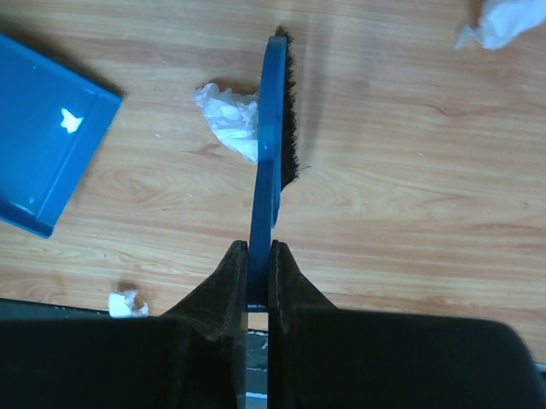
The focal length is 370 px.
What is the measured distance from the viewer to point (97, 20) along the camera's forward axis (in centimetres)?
21.0

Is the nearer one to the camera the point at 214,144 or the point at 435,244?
the point at 214,144

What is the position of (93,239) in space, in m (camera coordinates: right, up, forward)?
(-0.159, -0.031, 0.316)

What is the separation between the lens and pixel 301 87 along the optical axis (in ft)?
0.753

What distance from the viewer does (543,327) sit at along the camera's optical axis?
35.3 cm

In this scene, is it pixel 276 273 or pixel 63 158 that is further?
pixel 63 158

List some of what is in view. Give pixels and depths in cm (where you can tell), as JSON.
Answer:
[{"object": "brush", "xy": [271, 110]}, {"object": "adjacent paper scrap", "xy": [229, 116], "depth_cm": 22.9}]

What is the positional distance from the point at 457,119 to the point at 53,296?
0.398 m

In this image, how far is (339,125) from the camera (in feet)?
0.798

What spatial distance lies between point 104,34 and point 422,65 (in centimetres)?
19.1

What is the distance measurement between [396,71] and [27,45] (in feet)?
0.749

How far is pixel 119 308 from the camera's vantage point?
33.9 centimetres

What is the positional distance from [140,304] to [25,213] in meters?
0.135

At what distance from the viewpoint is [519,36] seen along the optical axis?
0.207 meters

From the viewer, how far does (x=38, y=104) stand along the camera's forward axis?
0.788 feet

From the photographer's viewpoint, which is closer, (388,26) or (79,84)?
(388,26)

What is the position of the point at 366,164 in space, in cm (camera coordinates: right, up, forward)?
(6.5, 2.8, 25.9)

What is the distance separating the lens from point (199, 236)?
0.307 metres
